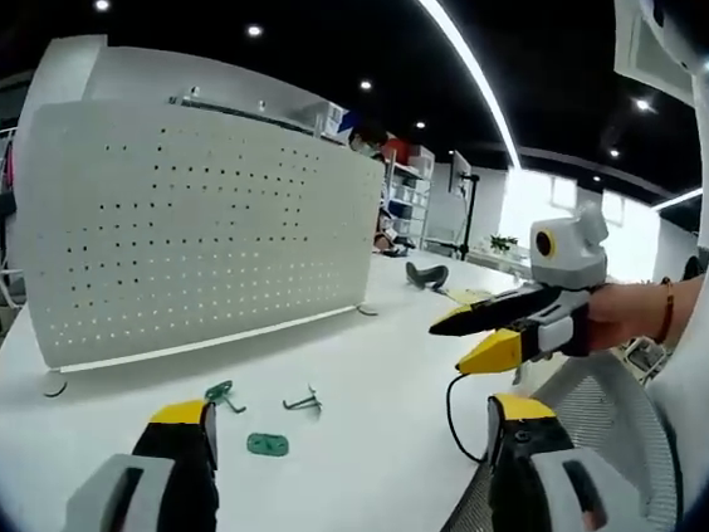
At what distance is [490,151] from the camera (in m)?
4.728

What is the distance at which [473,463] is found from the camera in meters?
0.223

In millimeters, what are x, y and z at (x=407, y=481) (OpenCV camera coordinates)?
(57, 219, 203)

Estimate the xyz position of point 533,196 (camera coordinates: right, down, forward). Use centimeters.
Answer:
(374.2, -148.0, 450.6)

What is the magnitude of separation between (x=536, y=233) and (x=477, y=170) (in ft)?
20.053

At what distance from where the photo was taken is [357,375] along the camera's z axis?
0.392 metres

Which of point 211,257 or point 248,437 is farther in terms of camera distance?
point 211,257

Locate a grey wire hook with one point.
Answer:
(303,403)

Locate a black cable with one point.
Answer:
(449, 410)

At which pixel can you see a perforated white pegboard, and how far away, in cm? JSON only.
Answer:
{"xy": [190, 234], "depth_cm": 32.8}

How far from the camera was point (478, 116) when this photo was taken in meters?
3.563

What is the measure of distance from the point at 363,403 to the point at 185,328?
294 millimetres

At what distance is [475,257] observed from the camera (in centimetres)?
315.1

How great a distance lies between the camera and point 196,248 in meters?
0.341

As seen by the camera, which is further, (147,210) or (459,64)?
(459,64)

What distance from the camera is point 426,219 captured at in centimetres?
506.6

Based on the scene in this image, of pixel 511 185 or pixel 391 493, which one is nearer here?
pixel 391 493

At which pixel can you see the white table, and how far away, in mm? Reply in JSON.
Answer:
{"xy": [352, 347], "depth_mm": 477}

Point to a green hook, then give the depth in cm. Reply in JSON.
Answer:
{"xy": [223, 394], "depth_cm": 27.8}

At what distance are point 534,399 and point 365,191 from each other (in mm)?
527

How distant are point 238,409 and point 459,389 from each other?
335mm

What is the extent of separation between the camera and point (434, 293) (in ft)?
3.073

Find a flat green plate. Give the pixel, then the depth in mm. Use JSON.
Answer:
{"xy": [268, 444], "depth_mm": 222}
